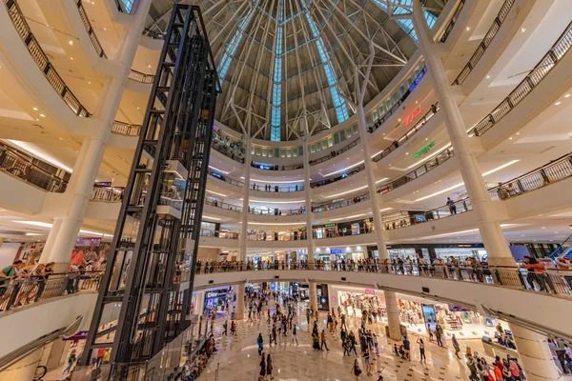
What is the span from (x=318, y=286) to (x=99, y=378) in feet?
76.9

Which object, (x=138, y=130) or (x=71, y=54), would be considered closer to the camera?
(x=71, y=54)

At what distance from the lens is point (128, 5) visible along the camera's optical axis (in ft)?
60.7

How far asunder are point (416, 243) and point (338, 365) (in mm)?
15573

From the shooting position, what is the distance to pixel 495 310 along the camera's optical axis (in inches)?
377

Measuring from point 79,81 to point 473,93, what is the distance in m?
25.0

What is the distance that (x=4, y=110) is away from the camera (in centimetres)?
1001

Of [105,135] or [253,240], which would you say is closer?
[105,135]

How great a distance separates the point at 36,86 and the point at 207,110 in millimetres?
8563

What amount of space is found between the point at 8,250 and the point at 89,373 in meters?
22.2

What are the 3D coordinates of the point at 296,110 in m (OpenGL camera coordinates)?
(1.77, 13.04, -35.41)

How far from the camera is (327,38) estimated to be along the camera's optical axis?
29219mm

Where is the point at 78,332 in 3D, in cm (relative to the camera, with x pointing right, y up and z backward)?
(-911, -626, -961)

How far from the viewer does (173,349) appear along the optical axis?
873 cm

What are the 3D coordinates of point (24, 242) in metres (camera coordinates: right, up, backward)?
(-24.78, -4.92, -20.72)

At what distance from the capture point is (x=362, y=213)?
2631 centimetres

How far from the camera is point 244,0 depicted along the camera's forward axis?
2512 cm

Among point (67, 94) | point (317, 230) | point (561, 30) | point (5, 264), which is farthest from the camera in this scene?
point (317, 230)

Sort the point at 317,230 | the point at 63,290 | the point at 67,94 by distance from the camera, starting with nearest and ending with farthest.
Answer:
1. the point at 63,290
2. the point at 67,94
3. the point at 317,230

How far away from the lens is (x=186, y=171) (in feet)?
36.5

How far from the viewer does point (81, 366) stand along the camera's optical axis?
7309 millimetres

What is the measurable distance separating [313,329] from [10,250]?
27.6 m

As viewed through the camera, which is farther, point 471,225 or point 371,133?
point 371,133
